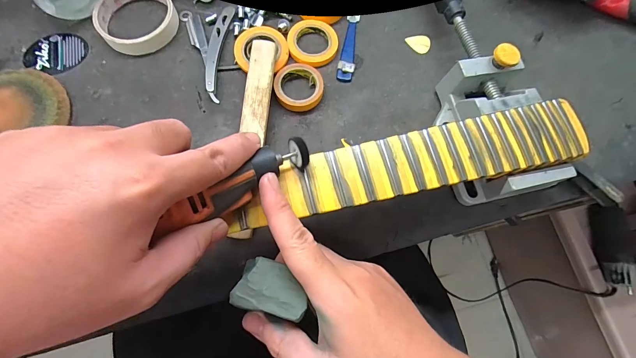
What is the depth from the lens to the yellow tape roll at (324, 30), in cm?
35.2
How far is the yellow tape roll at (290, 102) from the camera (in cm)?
33.4
